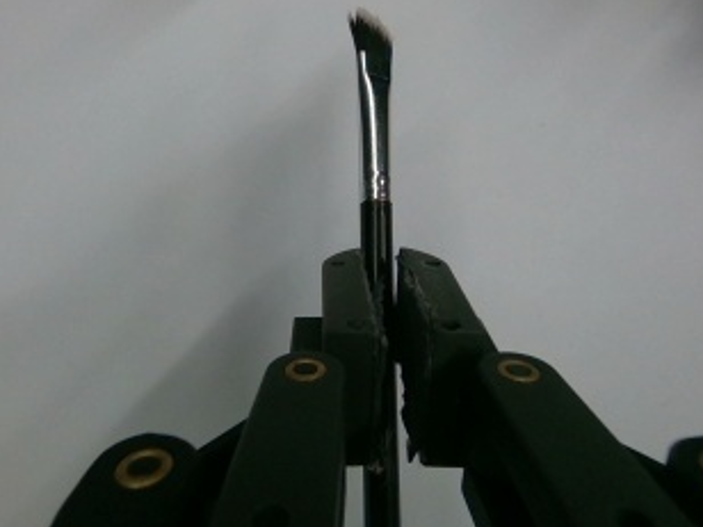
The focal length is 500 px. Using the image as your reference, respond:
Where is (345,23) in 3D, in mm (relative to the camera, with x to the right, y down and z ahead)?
(-2, -94, 192)

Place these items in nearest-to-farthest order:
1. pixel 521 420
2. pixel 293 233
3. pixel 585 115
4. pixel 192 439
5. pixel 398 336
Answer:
1. pixel 521 420
2. pixel 398 336
3. pixel 192 439
4. pixel 293 233
5. pixel 585 115

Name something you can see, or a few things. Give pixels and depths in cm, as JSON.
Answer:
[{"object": "brush", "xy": [375, 133], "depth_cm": 9.9}]

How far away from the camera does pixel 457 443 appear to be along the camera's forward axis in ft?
0.259

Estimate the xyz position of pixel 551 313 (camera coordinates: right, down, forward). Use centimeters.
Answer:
(6.5, 1.6, 16.2)

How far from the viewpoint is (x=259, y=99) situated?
0.582 feet

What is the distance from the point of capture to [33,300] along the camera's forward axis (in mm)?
146

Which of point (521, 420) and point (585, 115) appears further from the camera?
point (585, 115)

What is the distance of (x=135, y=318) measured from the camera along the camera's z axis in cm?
14.8

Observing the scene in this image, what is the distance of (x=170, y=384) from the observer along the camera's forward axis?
0.143 m

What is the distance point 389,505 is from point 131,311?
0.100m

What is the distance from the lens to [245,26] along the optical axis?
0.615 feet

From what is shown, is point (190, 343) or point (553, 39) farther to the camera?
point (553, 39)

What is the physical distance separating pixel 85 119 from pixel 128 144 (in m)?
0.019

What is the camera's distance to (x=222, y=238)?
6.25 inches

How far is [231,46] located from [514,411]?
0.170 metres

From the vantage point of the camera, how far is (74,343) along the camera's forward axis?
0.144 metres

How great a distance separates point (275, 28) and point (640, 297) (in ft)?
0.535
